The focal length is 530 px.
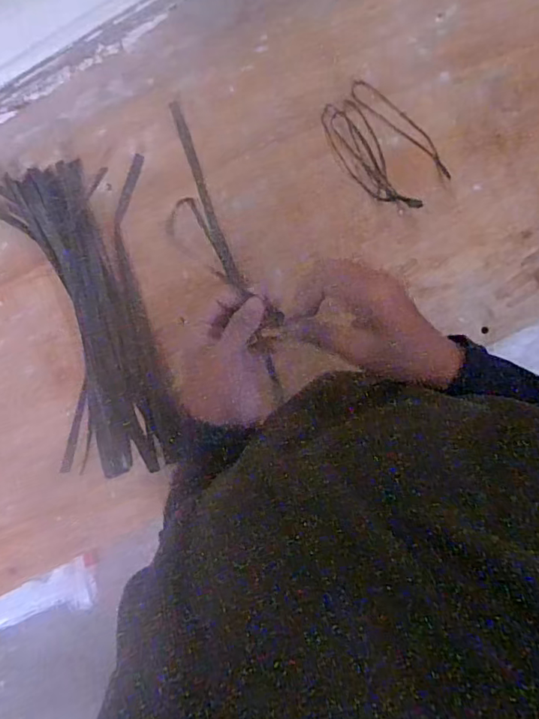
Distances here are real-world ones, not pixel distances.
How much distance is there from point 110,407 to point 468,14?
546 millimetres

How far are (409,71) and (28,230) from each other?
1.411 ft

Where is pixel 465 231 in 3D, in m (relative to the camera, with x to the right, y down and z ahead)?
(0.201, -0.131, 0.545)

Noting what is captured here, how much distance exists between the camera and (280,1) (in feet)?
1.811

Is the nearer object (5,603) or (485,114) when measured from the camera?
(485,114)

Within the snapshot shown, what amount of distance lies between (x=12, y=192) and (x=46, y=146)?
6.5 cm

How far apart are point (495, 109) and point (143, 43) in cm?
37.4

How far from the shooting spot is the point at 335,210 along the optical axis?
55.4 centimetres

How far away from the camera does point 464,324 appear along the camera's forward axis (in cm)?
54.5

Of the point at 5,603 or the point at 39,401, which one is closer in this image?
the point at 39,401

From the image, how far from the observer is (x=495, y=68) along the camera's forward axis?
542 mm

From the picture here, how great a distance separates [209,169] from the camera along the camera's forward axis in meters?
0.559

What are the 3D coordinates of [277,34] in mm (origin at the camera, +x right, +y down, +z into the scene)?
(8, -339, 553)

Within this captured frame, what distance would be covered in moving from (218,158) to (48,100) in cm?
19.6

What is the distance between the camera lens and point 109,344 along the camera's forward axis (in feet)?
1.818

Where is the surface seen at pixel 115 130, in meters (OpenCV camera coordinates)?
(-0.165, -0.245, 0.568)

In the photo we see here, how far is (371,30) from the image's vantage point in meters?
0.547

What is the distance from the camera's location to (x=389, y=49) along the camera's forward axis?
21.52 inches

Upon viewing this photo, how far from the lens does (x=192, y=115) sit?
0.557m

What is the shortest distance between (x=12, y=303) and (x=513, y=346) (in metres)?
1.206
